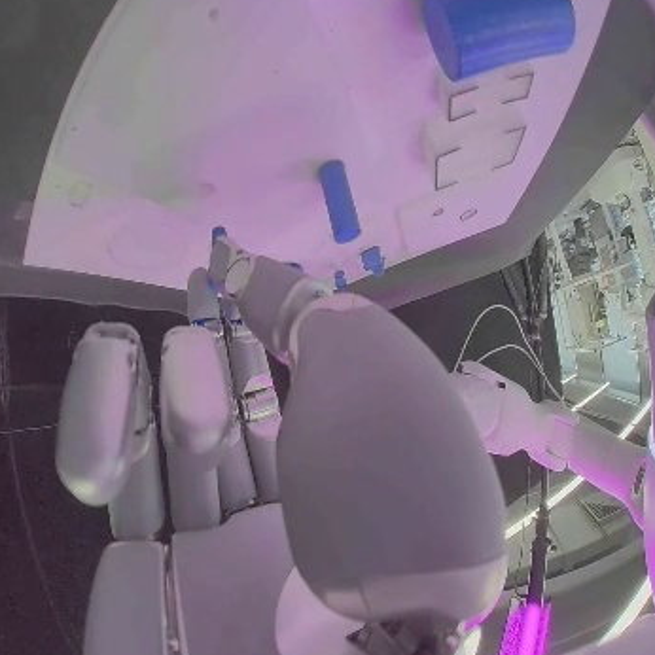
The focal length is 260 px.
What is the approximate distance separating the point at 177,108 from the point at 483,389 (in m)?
0.422

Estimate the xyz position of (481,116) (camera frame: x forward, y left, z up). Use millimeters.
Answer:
(119, -93, 100)

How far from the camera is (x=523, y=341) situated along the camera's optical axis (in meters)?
0.672

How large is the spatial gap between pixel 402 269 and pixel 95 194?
1.361 feet

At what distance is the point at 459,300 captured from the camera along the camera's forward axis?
72.4cm

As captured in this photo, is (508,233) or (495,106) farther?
(508,233)

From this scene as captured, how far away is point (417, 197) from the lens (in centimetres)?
21.4

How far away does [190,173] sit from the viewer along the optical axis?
0.397 ft

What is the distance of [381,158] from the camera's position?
16.1 cm

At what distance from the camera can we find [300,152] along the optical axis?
0.139 m

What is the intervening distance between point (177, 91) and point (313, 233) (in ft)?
0.535

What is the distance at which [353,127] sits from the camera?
13.2 centimetres

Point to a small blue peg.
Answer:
[218,235]

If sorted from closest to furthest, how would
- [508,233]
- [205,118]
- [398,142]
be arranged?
[205,118]
[398,142]
[508,233]

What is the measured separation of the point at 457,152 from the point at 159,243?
0.710 ft

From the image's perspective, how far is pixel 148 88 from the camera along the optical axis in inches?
2.79

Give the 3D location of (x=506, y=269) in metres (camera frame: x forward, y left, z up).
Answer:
(0.673, -0.544, 0.146)

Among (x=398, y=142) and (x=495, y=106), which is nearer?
(x=495, y=106)
